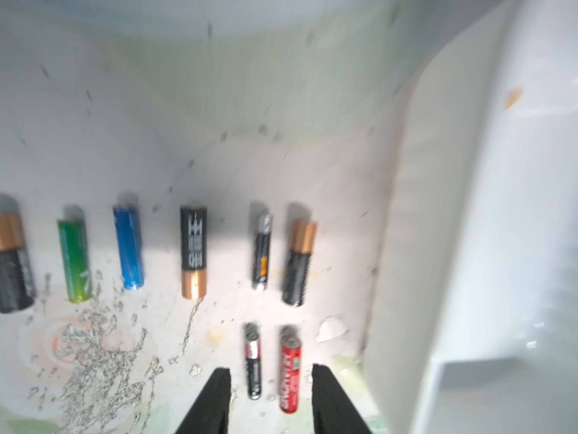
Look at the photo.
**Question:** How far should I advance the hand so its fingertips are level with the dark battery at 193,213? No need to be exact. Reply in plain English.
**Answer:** That'd be 51 millimetres.

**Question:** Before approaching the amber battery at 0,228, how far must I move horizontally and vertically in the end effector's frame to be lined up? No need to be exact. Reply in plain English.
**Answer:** Move the gripper 130 millimetres left and 37 millimetres up.

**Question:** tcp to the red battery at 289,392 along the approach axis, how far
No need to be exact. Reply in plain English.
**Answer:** The red battery at 289,392 is 35 millimetres ahead.

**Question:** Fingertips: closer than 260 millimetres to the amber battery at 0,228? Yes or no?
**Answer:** Yes

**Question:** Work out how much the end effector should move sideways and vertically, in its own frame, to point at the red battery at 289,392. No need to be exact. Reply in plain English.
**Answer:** To line the gripper up with the red battery at 289,392 in its own frame, it should move 12 millimetres right and 71 millimetres down.

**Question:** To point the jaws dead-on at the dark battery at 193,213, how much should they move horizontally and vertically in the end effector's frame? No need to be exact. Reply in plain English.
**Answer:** In the tool frame, pointing the fingers straight at the dark battery at 193,213 calls for a shift of 40 millimetres left and 40 millimetres up.

